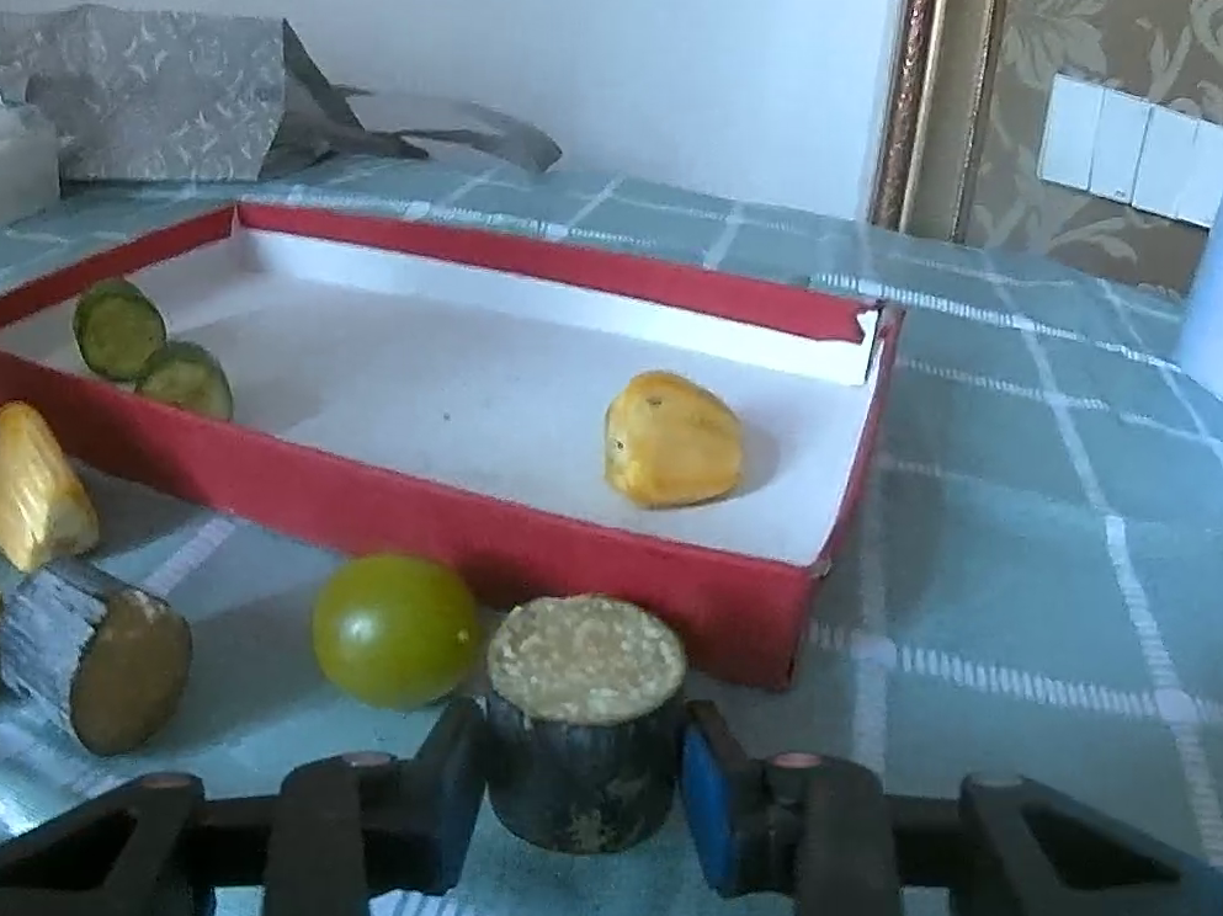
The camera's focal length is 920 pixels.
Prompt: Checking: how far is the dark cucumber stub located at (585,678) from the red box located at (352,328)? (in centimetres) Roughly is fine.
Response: 28 cm

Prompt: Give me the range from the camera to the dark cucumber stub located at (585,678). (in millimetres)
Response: 131 mm

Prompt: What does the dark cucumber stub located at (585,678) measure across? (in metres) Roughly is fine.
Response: 0.03 m

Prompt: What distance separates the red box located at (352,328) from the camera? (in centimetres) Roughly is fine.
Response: 37 cm

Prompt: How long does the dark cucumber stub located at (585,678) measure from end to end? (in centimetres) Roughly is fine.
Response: 4 cm

